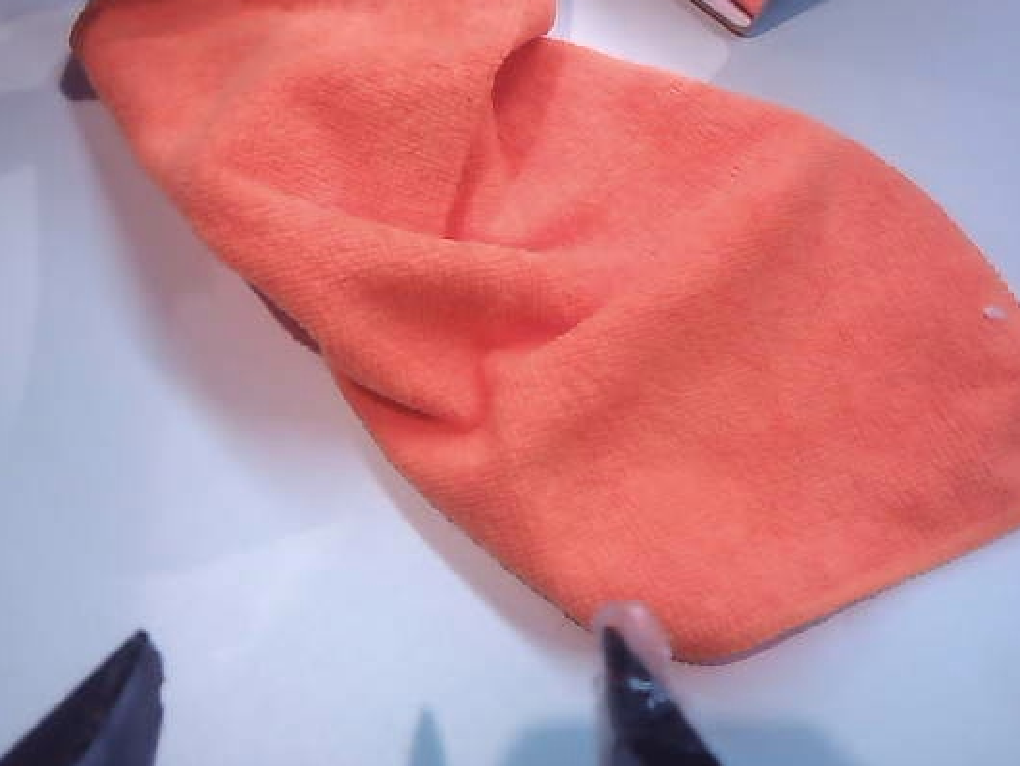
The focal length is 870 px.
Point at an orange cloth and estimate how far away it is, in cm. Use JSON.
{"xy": [653, 328], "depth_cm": 21.4}
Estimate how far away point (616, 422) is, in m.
0.21
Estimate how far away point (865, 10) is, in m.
0.29
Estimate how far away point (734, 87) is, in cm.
28.0
